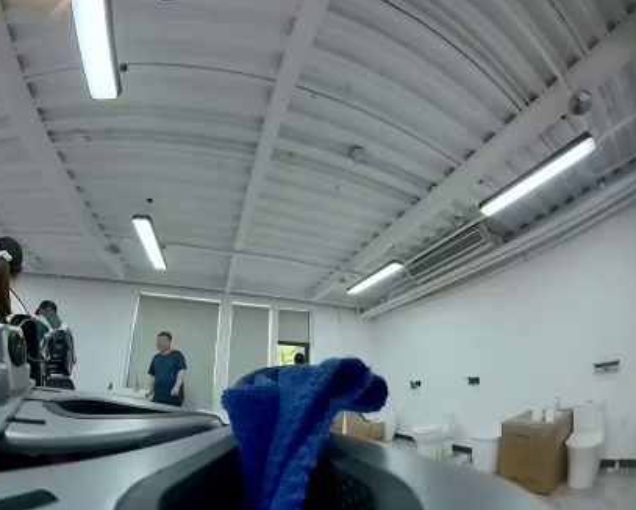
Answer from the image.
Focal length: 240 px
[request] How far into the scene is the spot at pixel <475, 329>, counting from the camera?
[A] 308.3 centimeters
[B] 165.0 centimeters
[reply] A
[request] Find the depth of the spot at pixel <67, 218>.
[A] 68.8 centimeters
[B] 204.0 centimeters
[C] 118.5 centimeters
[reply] B
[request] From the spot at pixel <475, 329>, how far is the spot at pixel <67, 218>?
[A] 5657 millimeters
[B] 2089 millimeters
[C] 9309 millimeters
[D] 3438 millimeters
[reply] A
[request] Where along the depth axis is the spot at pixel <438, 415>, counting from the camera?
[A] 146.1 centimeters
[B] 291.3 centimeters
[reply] B
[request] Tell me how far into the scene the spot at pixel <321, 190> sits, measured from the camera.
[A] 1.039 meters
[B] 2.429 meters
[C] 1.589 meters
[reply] B
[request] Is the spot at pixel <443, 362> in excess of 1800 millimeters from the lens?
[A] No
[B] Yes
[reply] B
